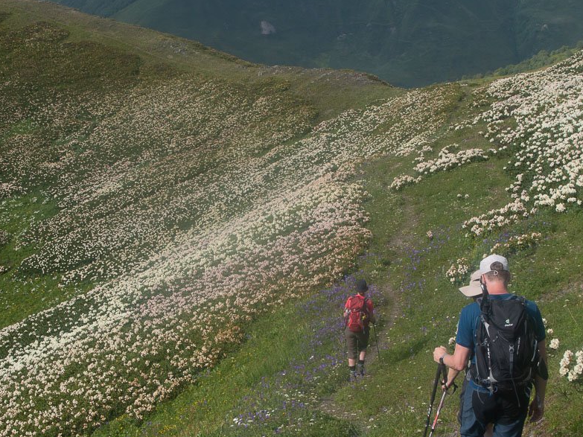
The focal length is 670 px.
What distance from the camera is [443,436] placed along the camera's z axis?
1269cm

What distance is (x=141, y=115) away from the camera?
74009 millimetres

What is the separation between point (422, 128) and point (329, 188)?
38.2 feet

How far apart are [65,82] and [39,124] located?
29.1ft

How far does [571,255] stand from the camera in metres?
19.7

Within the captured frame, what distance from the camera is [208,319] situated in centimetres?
2753

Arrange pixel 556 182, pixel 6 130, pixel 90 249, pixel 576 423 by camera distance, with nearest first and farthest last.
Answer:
pixel 576 423 < pixel 556 182 < pixel 90 249 < pixel 6 130

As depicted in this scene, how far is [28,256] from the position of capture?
50.3 meters

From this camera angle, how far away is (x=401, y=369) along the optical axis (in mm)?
17489

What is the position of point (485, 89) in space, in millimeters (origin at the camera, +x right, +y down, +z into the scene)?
(15139, -9988, 51274)

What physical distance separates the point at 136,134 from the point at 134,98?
347 inches

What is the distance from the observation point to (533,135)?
32.5m

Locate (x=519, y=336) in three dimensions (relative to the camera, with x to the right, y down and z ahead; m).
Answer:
(3.05, 1.57, 8.55)

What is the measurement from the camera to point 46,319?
1403 inches

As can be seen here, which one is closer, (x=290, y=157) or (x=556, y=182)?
(x=556, y=182)

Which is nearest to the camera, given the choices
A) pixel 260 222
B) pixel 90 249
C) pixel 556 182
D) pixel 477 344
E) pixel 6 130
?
pixel 477 344

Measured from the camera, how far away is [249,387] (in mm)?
20895

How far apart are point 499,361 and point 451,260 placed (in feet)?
52.1

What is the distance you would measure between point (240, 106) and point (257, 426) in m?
58.2

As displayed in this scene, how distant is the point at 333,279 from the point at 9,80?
220 ft

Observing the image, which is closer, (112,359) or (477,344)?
(477,344)

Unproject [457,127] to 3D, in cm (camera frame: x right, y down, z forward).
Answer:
(1040, -566, 4120)

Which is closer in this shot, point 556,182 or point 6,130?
point 556,182
